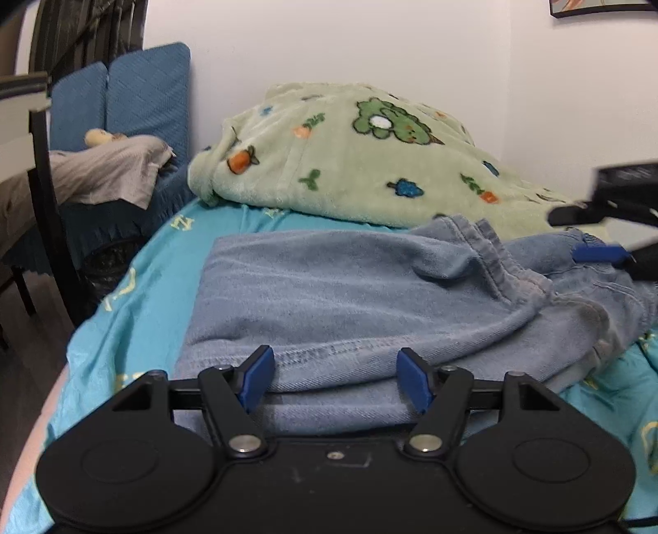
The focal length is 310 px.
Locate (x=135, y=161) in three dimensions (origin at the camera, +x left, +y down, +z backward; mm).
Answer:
(470, -284, -562)

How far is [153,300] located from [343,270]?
20.0 centimetres

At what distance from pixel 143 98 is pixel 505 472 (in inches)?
46.93

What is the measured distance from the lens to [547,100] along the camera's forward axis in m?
0.714

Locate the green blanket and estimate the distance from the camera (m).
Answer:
[350, 156], 0.488 m

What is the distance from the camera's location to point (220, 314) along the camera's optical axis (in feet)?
0.618

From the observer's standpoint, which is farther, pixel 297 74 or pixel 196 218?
pixel 297 74

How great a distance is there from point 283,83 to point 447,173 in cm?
71.8

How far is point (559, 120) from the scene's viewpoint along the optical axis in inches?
27.08

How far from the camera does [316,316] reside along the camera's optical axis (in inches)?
7.31

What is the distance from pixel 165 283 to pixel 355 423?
272 mm

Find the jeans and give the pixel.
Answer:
[350,296]

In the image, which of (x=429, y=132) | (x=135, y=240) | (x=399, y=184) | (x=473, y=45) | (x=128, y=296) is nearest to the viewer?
(x=128, y=296)

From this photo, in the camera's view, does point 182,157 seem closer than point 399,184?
No

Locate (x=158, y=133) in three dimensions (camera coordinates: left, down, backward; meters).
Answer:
(0.597, -0.503, -0.814)

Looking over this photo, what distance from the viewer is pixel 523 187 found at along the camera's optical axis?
0.588 meters

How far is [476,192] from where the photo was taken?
489 mm

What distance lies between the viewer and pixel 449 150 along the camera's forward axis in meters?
0.531

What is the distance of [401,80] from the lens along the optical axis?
894 mm
